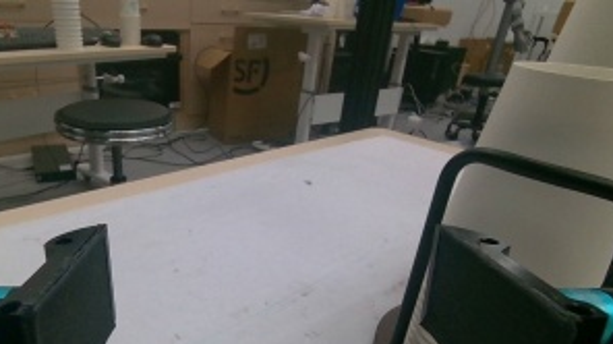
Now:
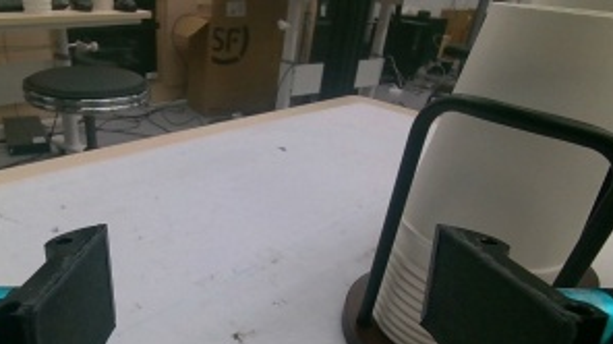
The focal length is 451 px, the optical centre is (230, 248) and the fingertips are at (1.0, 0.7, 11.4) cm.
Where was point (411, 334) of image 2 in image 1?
out of view
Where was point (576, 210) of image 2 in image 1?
[599, 257]
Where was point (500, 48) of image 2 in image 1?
[520, 109]
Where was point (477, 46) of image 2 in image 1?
[499, 103]
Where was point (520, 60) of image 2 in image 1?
[540, 118]
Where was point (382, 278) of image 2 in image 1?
[411, 314]
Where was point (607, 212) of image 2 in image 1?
out of view
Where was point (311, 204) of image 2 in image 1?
[338, 237]
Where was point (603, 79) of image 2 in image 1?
out of view
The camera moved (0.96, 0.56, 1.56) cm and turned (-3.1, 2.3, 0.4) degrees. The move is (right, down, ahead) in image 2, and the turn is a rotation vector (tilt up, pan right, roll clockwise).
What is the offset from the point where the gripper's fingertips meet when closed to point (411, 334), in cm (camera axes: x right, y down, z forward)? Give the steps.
In image 1: out of view, so can't triangulate
Depth by eye ~ 20.5 cm
Right of the camera = (x - centre x) * depth / focal length = (411 - 230) * 20.5 / 451 = 8.2 cm
Down from the camera = (y - centre y) * depth / focal length = (334 - 248) * 20.5 / 451 = 3.9 cm
Offset = (right, down, depth) - fingertips = (8.2, 3.9, 20.5) - (1.0, 0.7, 11.4) = (7.2, 3.2, 9.1) cm
Is that point where the fingertips would close? no
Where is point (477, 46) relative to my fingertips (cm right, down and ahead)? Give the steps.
In image 1: (499, 103)
Lens distortion: small
With the camera's turn undone = (499, 103) rotated by (3.1, -2.3, -0.4) degrees = (479, 77)
Shift in y = 77 - 46 = 31 px
Pixels from centre = 77 - 248 = -171 px
Depth = (focal length * move down - pixels from centre * move ahead) / shift = (451 * 0.56 - (-171) * 1.56) / 31 = (252.56 - (-266.76)) / 31 = 519.32 / 31 = 16.8 cm
Right of the camera = (x - centre x) * depth / focal length = (477 - 230) * 16.8 / 451 = 9.2 cm
Down from the camera = (y - centre y) * depth / focal length = (46 - 248) * 16.8 / 451 = -7.5 cm
Offset = (right, down, depth) - fingertips = (9.2, -7.5, 16.8) - (1.0, 0.7, 11.4) = (8.2, -8.2, 5.4) cm
Is that point where the fingertips would close? no
